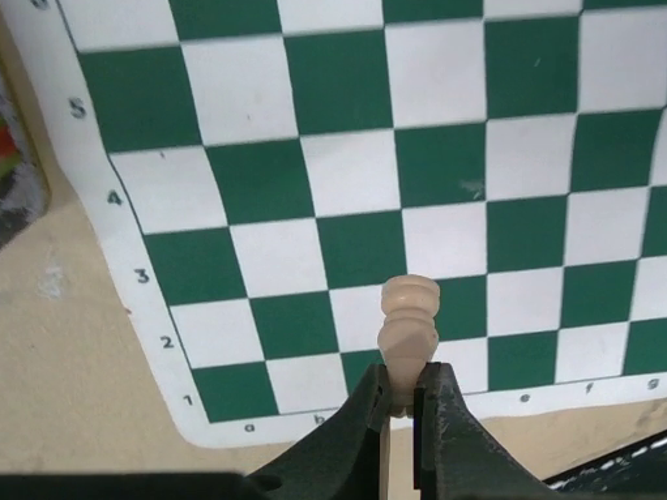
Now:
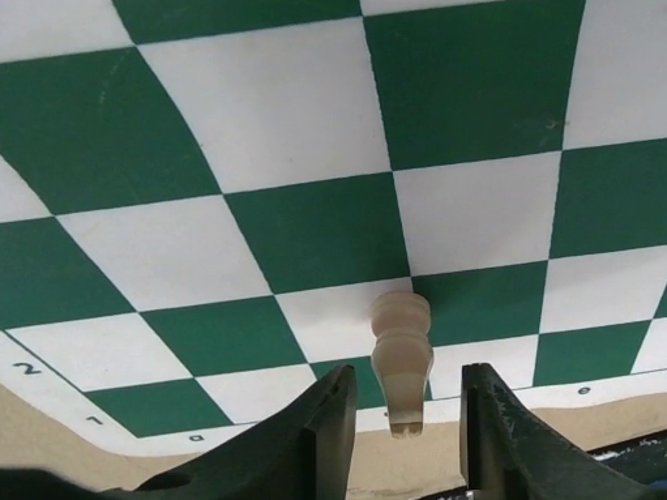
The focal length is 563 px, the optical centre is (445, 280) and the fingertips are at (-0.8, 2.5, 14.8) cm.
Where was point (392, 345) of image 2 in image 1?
[398, 328]
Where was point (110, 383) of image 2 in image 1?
[211, 361]
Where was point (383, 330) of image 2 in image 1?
[390, 310]
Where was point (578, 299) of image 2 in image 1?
[508, 308]
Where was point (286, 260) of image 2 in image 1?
[340, 264]
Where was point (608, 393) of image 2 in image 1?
[543, 403]
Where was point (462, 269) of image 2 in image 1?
[438, 278]
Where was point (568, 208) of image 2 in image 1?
[493, 238]
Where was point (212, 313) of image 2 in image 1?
[290, 303]
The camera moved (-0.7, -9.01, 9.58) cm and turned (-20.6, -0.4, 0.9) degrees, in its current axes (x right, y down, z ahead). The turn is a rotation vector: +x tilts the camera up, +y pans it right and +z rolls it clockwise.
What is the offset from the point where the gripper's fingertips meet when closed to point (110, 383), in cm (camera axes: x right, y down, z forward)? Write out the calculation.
Match in image 1: (211, 361)
Lens distortion: small
Without the rotation = (211, 361) rotated by (20.6, 0.4, -0.9) degrees = (212, 160)
Parallax in y = 160 - 383 = -223 px
Pixels from centre = 160 - 280 = -120 px
Depth = (focal length * move down - pixels from centre * move ahead) / parallax = (563 * (-9.01) - (-120) * 9.58) / (-223) = (-5072.63 - (-1149.6)) / (-223) = -3923.03 / (-223) = 17.6 cm
Right of the camera = (x - centre x) * depth / focal length = (110 - 445) * 17.6 / 563 = -10.5 cm
Down from the camera = (y - centre y) * depth / focal length = (383 - 280) * 17.6 / 563 = 3.2 cm
Offset = (right, down, depth) - fingertips = (-10.5, 3.2, 17.6) - (-0.8, 2.5, 14.8) = (-9.7, 0.7, 2.8) cm
Would the fingertips close on that exact spot? no
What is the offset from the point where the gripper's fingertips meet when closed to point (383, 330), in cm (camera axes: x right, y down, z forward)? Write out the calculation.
Match in image 1: (390, 310)
Lens distortion: small
Without the rotation = (390, 310) rotated by (20.6, 0.4, -0.9) degrees = (390, 103)
Parallax in y = 103 - 330 = -227 px
Pixels from centre = 103 - 280 = -177 px
Depth = (focal length * move down - pixels from centre * move ahead) / parallax = (563 * (-9.01) - (-177) * 9.58) / (-227) = (-5072.63 - (-1695.66)) / (-227) = -3376.97 / (-227) = 14.9 cm
Right of the camera = (x - centre x) * depth / focal length = (383 - 445) * 14.9 / 563 = -1.6 cm
Down from the camera = (y - centre y) * depth / focal length = (330 - 280) * 14.9 / 563 = 1.3 cm
Offset = (right, down, depth) - fingertips = (-1.6, 1.3, 14.9) - (-0.8, 2.5, 14.8) = (-0.8, -1.2, 0.1) cm
Would the fingertips close on that exact spot? maybe
